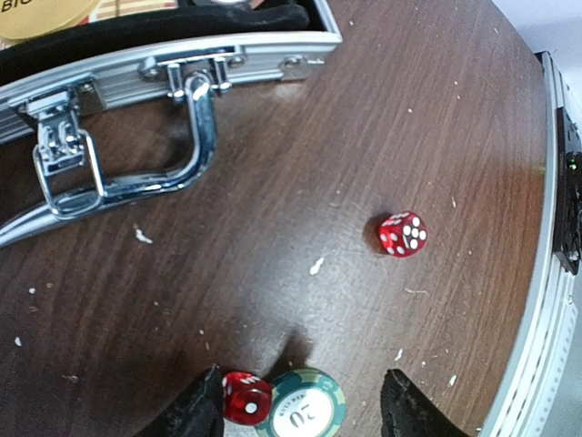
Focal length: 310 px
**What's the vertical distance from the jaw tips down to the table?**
approx. 0.023 metres

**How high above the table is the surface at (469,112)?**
approx. 0.000 metres

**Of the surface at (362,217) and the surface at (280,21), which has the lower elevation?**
the surface at (362,217)

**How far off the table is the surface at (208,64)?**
approx. 0.028 metres

